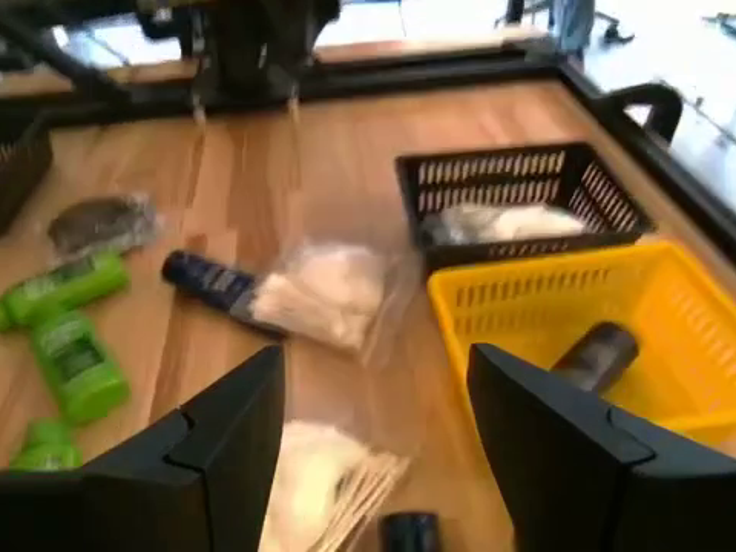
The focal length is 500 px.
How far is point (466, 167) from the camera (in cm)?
39.4
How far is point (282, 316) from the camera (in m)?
0.33
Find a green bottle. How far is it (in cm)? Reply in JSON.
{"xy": [91, 276], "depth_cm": 35.9}
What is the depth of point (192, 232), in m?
0.42
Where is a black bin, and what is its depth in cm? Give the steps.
Location: (554, 175)
Edges: (409, 216), (618, 184)
Span in pixels = sqrt((618 - 409)**2 + (216 - 184)**2) = 211 px
Physical span ~ 15.4 cm
Distance from the camera = focal length * physical span / span in pixels = 500 * 15.4 / 211 = 36.5 cm
